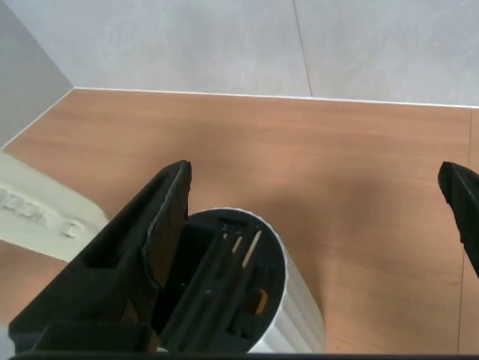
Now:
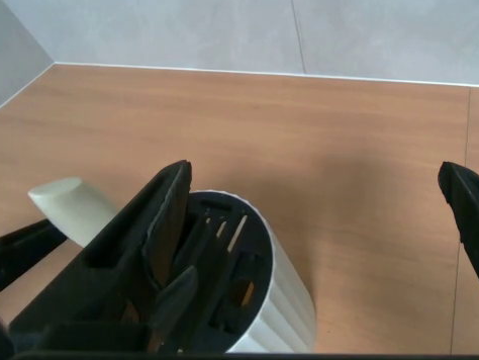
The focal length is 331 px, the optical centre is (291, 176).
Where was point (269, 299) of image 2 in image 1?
[282, 308]
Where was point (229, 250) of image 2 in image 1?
[245, 263]
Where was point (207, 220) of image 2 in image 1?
[224, 236]
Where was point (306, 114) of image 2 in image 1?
[314, 136]
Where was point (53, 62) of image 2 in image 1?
[73, 87]
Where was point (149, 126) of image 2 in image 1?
[163, 147]
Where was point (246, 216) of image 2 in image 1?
[260, 232]
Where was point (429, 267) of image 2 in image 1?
[435, 283]
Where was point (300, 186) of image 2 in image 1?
[309, 205]
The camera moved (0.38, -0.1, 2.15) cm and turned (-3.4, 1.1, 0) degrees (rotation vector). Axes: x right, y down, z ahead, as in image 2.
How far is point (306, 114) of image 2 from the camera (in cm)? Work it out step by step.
Match in image 1: (314, 136)
Lens distortion: small
With the camera's turn undone = (314, 136) rotated by (3.4, -1.1, 0) degrees = (308, 116)
Disparity in x = 308 - 306 = 2 px, too small to triangulate
Estimated depth ≈ 63.0 cm
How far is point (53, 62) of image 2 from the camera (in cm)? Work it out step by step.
Match in image 1: (73, 87)
Lens distortion: small
With the camera's turn undone = (73, 87) rotated by (3.4, -1.1, 0) degrees = (60, 64)
Disparity in x = 60 - 53 = 7 px, too small to triangulate
Estimated depth ≈ 96.7 cm
